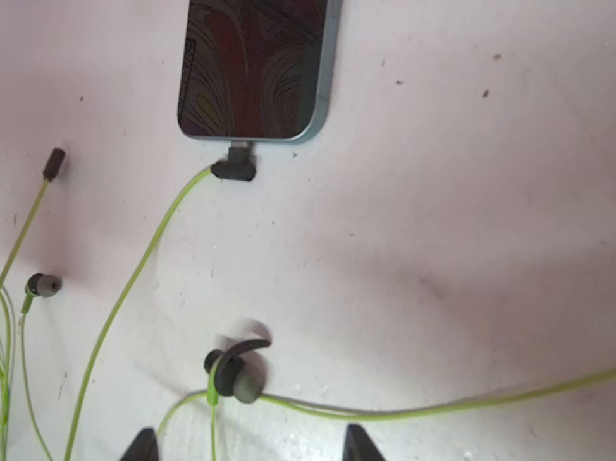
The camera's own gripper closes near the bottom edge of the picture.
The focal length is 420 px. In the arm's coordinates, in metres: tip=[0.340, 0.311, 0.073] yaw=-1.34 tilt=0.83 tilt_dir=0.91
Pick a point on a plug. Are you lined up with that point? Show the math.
Plug: pixel (233, 168)
Going straight down, the gripper lands at: (358, 391)
Gap right in the picture ~ -0.048 m
Gap up in the picture ~ 0.077 m
Picture right, in the arm's axes = (cos(yaw), sin(yaw)) = (cos(-1.34), sin(-1.34)) = (0.229, -0.973)
Picture up, in the arm's axes = (-sin(yaw), cos(yaw)) = (0.973, 0.229)
Move = gap right * picture right + gap up * picture up = -0.048 * (0.229, -0.973) + 0.077 * (0.973, 0.229) = (0.064, 0.064) m
Goal = tip + move = (0.340, 0.311) + (0.064, 0.064) = (0.404, 0.375) m
Distance to move = sqrt(0.064**2 + 0.064**2) = 0.091 m
Lined up (within 0.02 m)? 0.091 >= 0.02, so no
